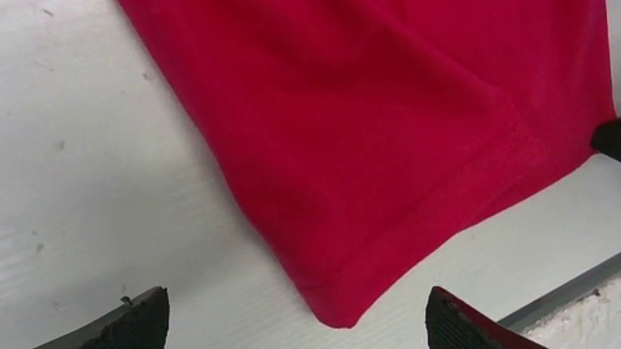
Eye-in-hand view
Q: How far is the red cloth at (385, 87) from me, looking through this camera (millimetres)?
A: 196
Q: Operator question: is the red cloth at (385, 87) on the right of the gripper?
A: Yes
